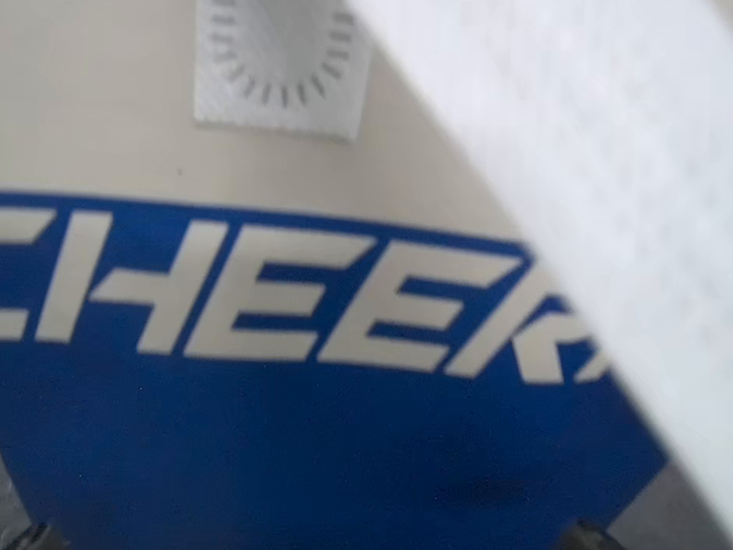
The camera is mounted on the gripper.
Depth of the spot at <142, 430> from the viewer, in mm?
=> Roughly 109mm.
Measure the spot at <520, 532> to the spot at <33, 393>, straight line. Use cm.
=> Close to 13.8cm.
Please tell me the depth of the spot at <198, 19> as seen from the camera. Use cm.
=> About 6.4cm from the camera.
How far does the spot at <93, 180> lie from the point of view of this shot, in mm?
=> Estimated at 74mm.
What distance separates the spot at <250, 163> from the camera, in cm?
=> About 7.7cm from the camera.
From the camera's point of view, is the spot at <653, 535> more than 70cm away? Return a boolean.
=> False
